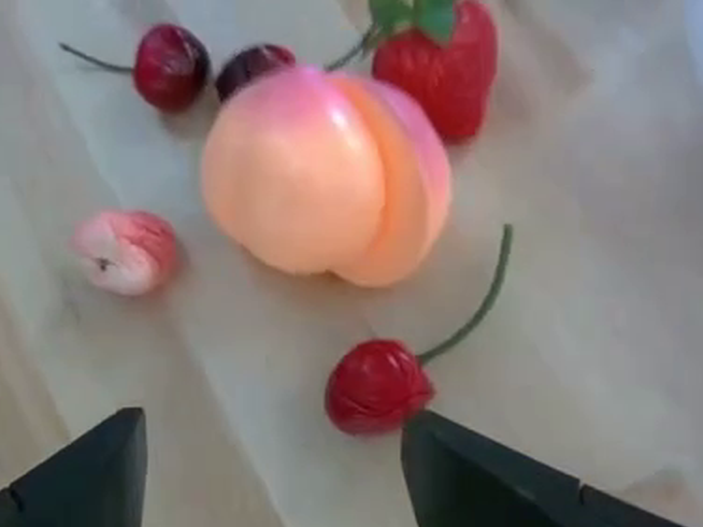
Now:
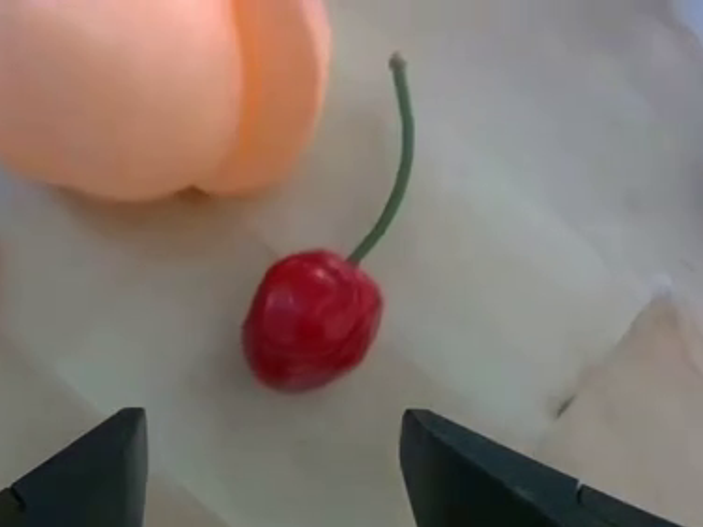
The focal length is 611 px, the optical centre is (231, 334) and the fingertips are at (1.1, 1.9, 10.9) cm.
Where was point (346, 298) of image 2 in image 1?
[402, 380]
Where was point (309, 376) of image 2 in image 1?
[363, 424]
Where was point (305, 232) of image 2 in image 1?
[401, 327]
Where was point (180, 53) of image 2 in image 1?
[343, 191]
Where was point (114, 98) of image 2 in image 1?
[294, 208]
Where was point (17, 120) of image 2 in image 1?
[232, 204]
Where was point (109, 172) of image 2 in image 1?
[276, 250]
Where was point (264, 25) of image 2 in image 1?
[402, 186]
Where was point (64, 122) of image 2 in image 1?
[259, 213]
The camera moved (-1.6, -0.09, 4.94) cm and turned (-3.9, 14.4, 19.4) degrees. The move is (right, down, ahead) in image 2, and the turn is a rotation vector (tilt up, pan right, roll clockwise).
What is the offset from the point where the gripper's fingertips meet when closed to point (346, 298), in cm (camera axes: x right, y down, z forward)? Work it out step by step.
Same point in image 1: (402, 380)
Lens distortion: small
With the camera's turn undone = (402, 380) rotated by (3.9, -14.4, -19.4) degrees = (245, 306)
Parallax in x = 245 - 346 = -101 px
Pixels from centre = 245 - 231 = 14 px
Depth = (focal length · move right - pixels from centre · move ahead) / parallax = (611 · (-1.6) - 14 · 4.94) / (-101) = (-977.6 - 69.16) / (-101) = -1046.76 / (-101) = 10.4 cm
Right of the camera = (x - centre x) · depth / focal length = (346 - 231) · 10.4 / 611 = 2.0 cm
Down from the camera = (y - centre y) · depth / focal length = (298 - 334) · 10.4 / 611 = -0.6 cm
From the fingertips = (right, down, depth) - fingertips = (2.0, -0.6, 10.4) - (1.1, 1.9, 10.9) = (0.9, -2.5, -0.5) cm
Between the fingers? no
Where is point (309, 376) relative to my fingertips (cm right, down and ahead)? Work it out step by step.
Same point in image 1: (363, 424)
Lens distortion: small
With the camera's turn undone = (363, 424) rotated by (3.9, -14.4, -19.4) degrees = (225, 359)
Parallax in x = 225 - 309 = -84 px
Pixels from centre = 225 - 231 = -6 px
Depth = (focal length · move right - pixels from centre · move ahead) / parallax = (611 · (-1.6) - (-6) · 4.94) / (-84) = (-977.6 - (-29.64)) / (-84) = -947.96 / (-84) = 11.3 cm
Right of the camera = (x - centre x) · depth / focal length = (309 - 231) · 11.3 / 611 = 1.4 cm
Down from the camera = (y - centre y) · depth / focal length = (376 - 334) · 11.3 / 611 = 0.8 cm
From the fingertips = (right, down, depth) - fingertips = (1.4, 0.8, 11.3) - (1.1, 1.9, 10.9) = (0.3, -1.1, 0.4) cm
Between the fingers? maybe
